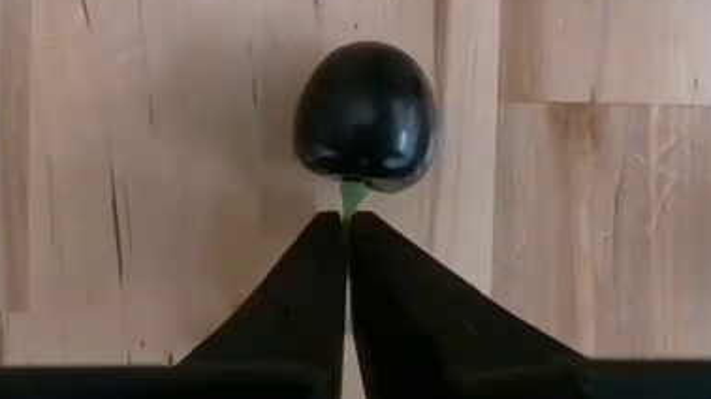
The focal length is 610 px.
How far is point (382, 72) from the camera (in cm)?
10.0
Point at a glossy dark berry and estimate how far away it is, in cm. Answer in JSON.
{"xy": [367, 104], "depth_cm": 9.8}
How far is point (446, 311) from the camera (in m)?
0.068
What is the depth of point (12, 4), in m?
0.110
